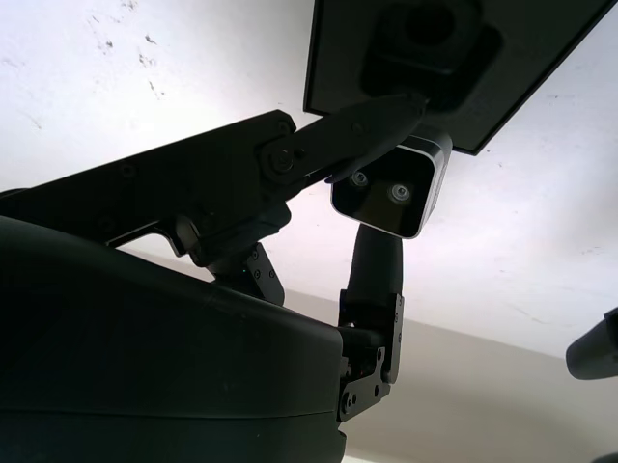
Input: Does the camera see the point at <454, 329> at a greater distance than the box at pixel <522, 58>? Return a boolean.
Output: true
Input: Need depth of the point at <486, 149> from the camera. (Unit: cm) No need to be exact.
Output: 23cm
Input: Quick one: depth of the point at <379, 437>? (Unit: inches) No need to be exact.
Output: 24in
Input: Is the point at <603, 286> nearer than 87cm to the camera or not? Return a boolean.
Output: true
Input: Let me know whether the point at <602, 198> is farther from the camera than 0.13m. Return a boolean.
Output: true
